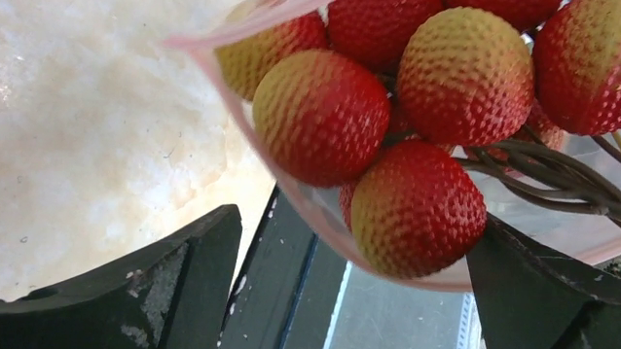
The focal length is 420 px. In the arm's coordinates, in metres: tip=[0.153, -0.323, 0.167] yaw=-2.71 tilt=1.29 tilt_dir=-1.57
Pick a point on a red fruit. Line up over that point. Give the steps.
Red fruit: at (319, 104)
Spot straight below the gripper: (120, 226)
Gap right in the picture ≈ -0.047 m, after correcting for the viewing angle (in raw pixels, the point is right of the landing spot)
Gap up in the picture ≈ 0.025 m
Picture right, in the arm's axes = (cos(yaw), sin(yaw)) = (cos(-2.71), sin(-2.71)) = (-0.908, -0.418)
Picture up, in the arm's axes = (-sin(yaw), cos(yaw)) = (0.418, -0.908)
Move = gap right · picture right + gap up · picture up = -0.047 · (-0.908, -0.418) + 0.025 · (0.418, -0.908) = (0.053, -0.003) m
Target = tip + move = (0.153, -0.323) + (0.053, -0.003) = (0.206, -0.326) m
Distance to move = √(0.053² + (-0.003)²) = 0.053 m
Lined up before the move (within 0.02 m)? 0.053 ≥ 0.02, so no
